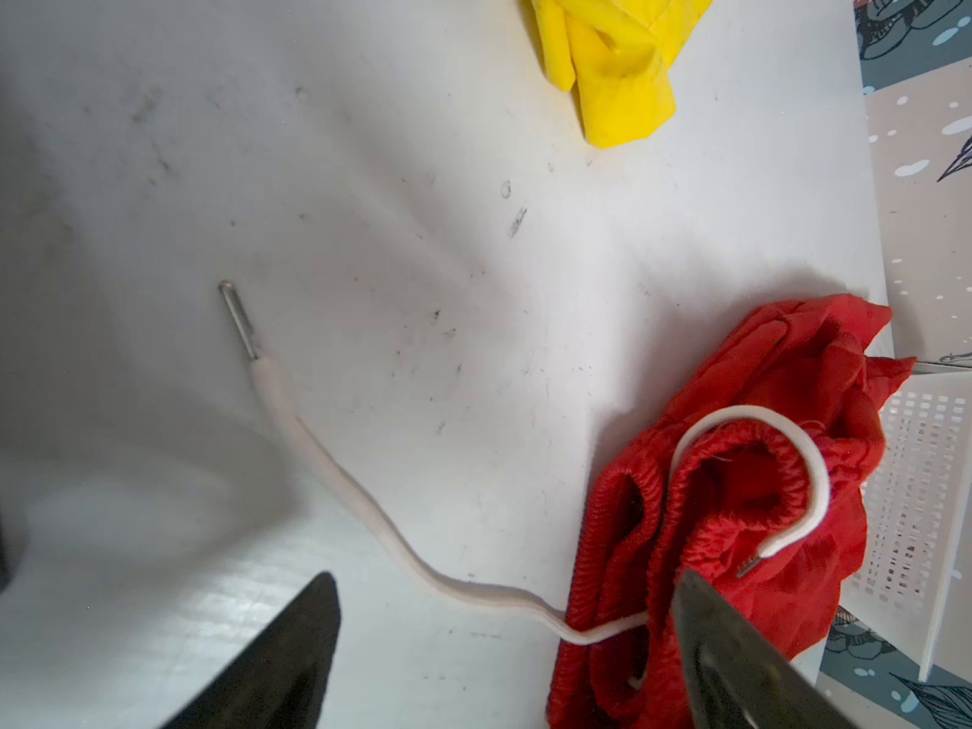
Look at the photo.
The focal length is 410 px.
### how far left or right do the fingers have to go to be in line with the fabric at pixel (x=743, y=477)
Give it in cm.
Right: 9.9 cm

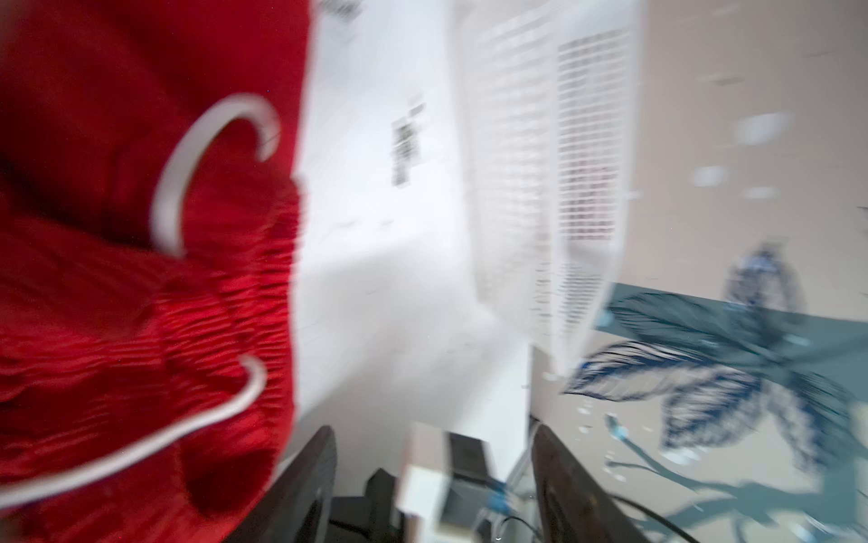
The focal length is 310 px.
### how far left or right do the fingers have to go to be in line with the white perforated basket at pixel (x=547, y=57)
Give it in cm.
Right: 7.9 cm

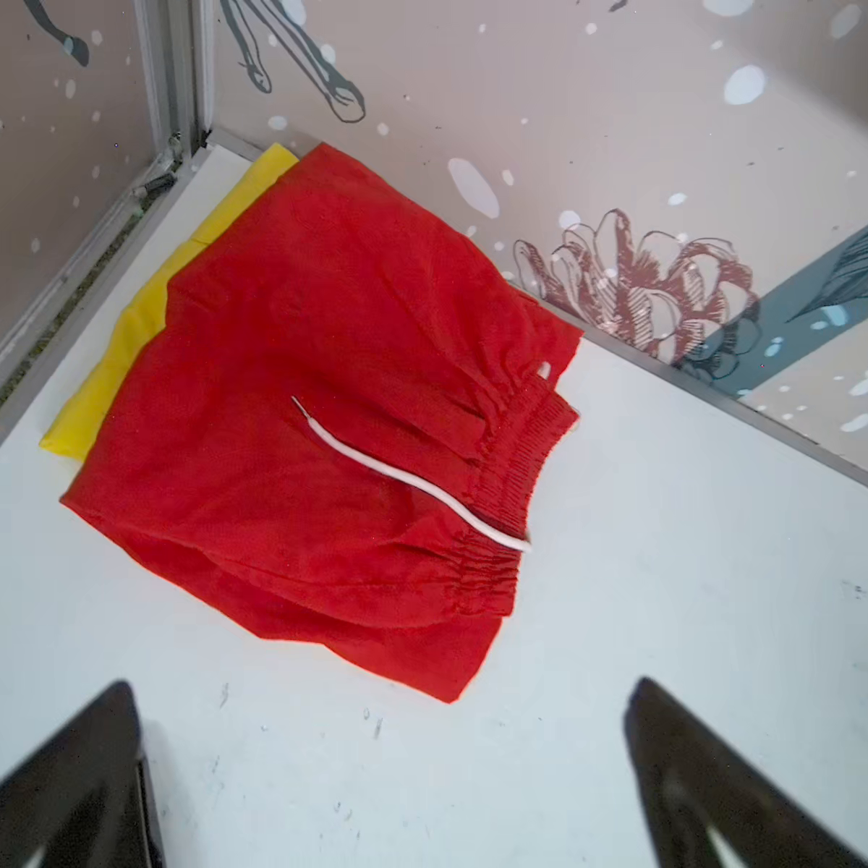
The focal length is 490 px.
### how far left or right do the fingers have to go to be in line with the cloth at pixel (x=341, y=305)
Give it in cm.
Left: 2.0 cm

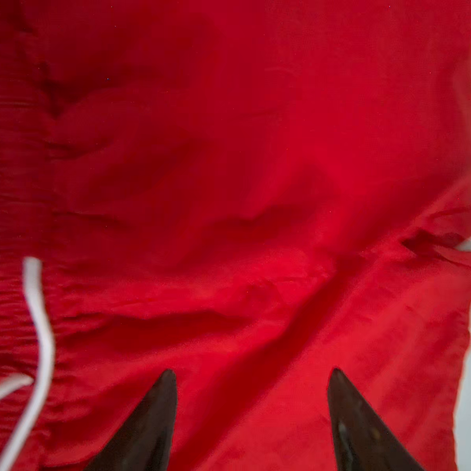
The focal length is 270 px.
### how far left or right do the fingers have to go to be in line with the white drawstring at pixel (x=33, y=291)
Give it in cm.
Left: 10.2 cm

